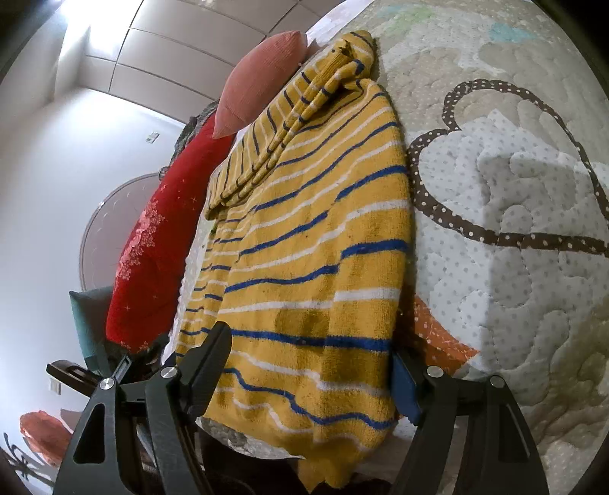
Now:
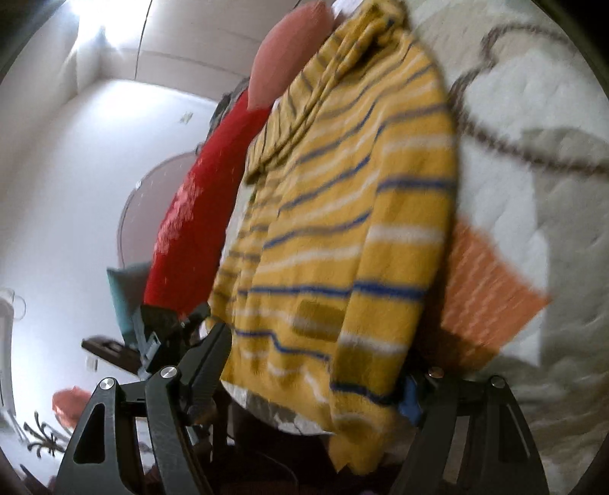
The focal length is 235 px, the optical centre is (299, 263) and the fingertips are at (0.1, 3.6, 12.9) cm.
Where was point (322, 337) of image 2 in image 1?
[282, 378]
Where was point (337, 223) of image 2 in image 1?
[294, 276]
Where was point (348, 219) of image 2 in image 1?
[303, 274]
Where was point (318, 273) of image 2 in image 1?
[278, 323]
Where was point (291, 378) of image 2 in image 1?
[255, 412]
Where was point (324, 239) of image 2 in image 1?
[282, 290]
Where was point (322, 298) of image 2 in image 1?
[282, 345]
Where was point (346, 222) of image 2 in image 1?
[302, 277]
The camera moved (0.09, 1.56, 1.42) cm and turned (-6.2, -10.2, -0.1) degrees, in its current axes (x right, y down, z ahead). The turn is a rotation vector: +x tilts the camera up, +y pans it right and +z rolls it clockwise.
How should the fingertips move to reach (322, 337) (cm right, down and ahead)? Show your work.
In image 1: (282, 378)
Lens distortion: too large to triangulate
Depth ~ 11.4 cm
Right of the camera ~ 1.1 cm
Down from the camera ~ 3.8 cm
From the fingertips = (right, down, depth) - fingertips = (1.1, 3.8, 11.4) - (0.1, 3.6, 12.9) = (1.0, 0.2, -1.5) cm
Between the fingers? yes
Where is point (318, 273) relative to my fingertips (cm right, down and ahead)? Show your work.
In image 1: (278, 323)
Lens distortion: too large to triangulate
Depth ~ 12.7 cm
Right of the camera = (x - centre x) * depth / focal length = (318 - 299) * 12.7 / 235 = 1.0 cm
Down from the camera = (y - centre y) * depth / focal length = (273 - 263) * 12.7 / 235 = 0.5 cm
From the fingertips = (right, down, depth) - fingertips = (1.0, 0.5, 12.7) - (0.1, 3.6, 12.9) = (0.9, -3.1, -0.2) cm
Between the fingers? no
